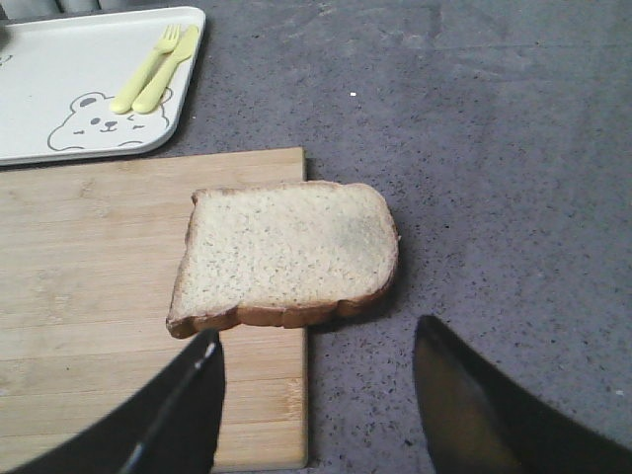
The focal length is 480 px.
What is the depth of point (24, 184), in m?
0.40
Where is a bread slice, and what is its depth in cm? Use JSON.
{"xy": [297, 254], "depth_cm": 30.1}
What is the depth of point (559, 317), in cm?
29.2
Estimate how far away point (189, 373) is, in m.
0.09
